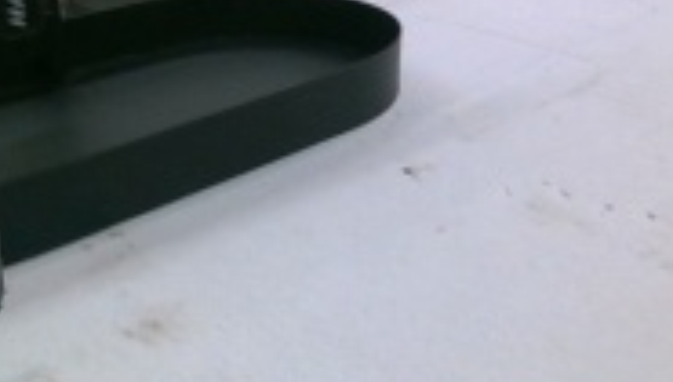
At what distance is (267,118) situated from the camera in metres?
0.309

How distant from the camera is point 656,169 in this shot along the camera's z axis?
317 millimetres

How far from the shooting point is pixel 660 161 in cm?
32.3

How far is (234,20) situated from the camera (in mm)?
453

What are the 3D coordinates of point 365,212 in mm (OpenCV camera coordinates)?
(10, 7, 287)

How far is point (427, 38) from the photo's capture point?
0.461m

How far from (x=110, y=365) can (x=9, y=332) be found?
3.6 cm

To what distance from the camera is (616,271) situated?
256 mm

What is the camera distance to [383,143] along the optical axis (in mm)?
337

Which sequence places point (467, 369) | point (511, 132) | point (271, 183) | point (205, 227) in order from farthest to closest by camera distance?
point (511, 132) → point (271, 183) → point (205, 227) → point (467, 369)

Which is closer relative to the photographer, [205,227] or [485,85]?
[205,227]

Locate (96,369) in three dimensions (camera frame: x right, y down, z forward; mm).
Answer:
(-65, 48, 215)

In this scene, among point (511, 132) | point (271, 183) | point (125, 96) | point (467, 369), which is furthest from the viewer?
point (125, 96)

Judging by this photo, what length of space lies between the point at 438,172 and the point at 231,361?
13.0cm

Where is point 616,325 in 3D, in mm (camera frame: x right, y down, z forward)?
(79, 38, 233)

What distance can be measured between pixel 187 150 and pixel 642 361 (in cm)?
16.3

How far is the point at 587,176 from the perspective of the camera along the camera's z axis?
1.020 feet

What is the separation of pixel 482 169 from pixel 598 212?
0.161ft

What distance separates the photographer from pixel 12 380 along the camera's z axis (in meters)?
0.211

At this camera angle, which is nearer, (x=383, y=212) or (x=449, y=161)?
(x=383, y=212)

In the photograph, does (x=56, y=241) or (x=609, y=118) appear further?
(x=609, y=118)

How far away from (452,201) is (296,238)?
6.1 centimetres

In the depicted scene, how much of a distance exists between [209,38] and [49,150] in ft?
0.474
